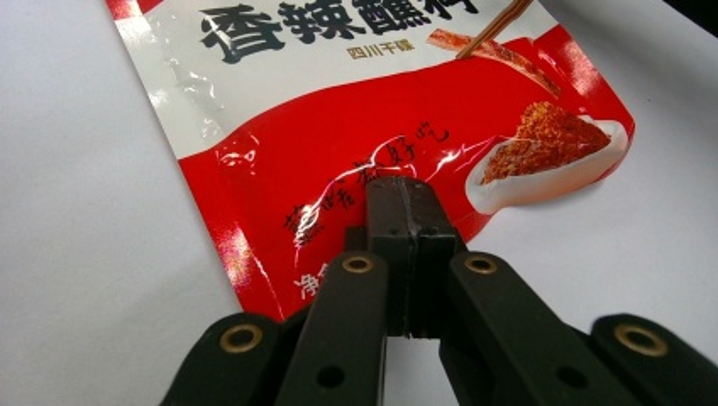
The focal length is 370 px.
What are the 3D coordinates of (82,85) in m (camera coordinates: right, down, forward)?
(-0.085, -0.036, 0.112)

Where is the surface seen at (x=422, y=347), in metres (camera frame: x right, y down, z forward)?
(0.018, 0.041, 0.104)

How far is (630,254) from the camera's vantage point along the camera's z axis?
0.456ft

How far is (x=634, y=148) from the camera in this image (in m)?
0.168

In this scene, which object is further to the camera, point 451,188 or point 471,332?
point 451,188

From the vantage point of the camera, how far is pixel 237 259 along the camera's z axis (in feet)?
0.293

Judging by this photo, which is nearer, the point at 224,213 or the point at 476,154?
the point at 224,213

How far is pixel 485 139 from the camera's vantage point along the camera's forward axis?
120 millimetres

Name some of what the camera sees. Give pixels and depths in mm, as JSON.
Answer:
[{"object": "packet", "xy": [339, 134], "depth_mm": 102}]

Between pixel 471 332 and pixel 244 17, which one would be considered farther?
pixel 244 17

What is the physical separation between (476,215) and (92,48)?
5.39 inches

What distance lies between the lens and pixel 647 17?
228mm

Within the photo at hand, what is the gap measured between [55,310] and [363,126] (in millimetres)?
89

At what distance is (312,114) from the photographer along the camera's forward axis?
0.344ft

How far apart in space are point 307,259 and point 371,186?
0.024 m

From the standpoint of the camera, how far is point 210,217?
95 mm

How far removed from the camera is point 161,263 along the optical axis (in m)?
0.096

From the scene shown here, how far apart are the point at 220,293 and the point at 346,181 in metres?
0.044
